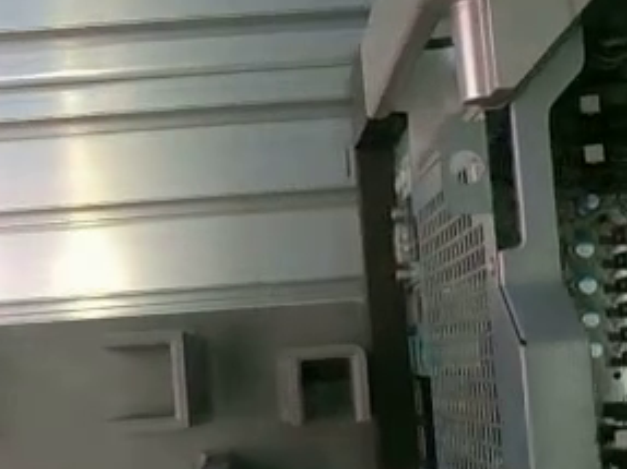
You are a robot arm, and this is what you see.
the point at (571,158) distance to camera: 36.4 cm.
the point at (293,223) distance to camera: 38.0 cm.
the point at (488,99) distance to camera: 22.6 cm.
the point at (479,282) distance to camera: 24.3 cm.
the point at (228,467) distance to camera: 33.5 cm.
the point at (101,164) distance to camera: 37.8 cm.
